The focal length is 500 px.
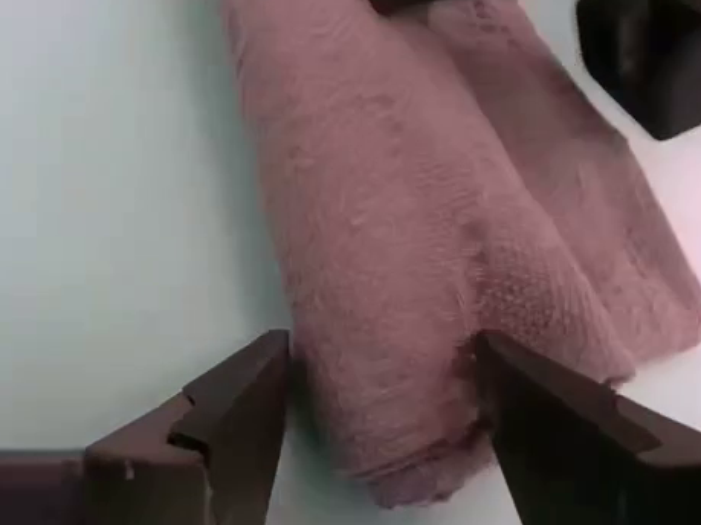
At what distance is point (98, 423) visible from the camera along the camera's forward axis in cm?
10.7

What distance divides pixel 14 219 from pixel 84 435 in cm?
5.6

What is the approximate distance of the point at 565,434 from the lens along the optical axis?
0.07 meters

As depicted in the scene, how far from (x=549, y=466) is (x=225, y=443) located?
5.0 cm

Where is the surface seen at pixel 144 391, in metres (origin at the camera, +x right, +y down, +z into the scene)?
(-0.049, 0.030, 0.113)

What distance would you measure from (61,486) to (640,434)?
0.211ft

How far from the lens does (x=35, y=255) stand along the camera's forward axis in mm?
115

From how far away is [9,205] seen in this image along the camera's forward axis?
4.63 inches

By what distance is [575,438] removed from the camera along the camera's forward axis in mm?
70

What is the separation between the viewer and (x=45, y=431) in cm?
10.2

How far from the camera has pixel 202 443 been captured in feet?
0.19

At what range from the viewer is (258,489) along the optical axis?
0.08 metres

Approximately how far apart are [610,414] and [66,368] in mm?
108

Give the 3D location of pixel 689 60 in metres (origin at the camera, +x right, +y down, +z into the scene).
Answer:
(0.087, -0.052, 0.130)

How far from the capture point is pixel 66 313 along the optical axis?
0.371 feet

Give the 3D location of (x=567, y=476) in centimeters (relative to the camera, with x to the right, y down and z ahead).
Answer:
(3.1, 3.1, 7.2)

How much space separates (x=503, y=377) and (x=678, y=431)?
0.099 feet
